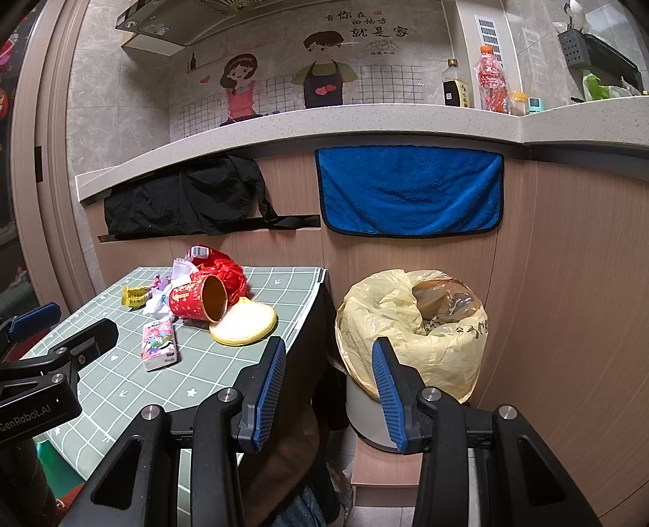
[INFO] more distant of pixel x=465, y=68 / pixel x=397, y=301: pixel x=465, y=68
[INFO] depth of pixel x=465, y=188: 17.0 inches
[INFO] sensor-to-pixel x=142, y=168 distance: 22.0 inches
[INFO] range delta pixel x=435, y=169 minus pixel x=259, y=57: -18.4 inches
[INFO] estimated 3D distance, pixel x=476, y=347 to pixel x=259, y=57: 51.2 inches
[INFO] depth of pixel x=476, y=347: 12.6 inches
